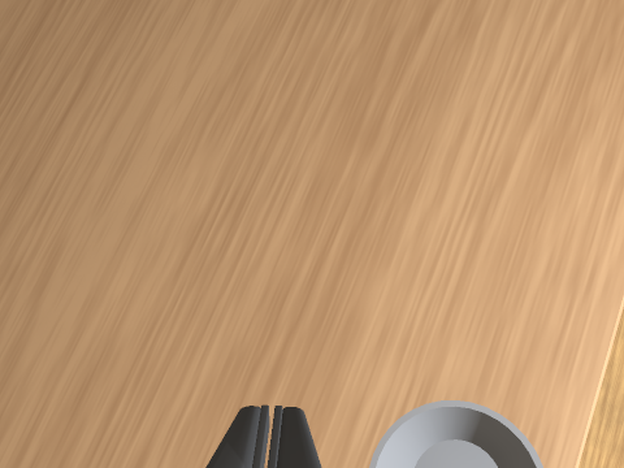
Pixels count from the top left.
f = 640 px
point (22, 69) camera depth ... 551 millimeters
point (216, 183) camera depth ... 473 millimeters
point (228, 198) camera depth ... 467 millimeters
point (558, 404) camera depth ... 373 millimeters
point (531, 260) camera depth ... 404 millimeters
point (488, 69) camera depth ... 456 millimeters
camera range to point (508, 202) ... 420 millimeters
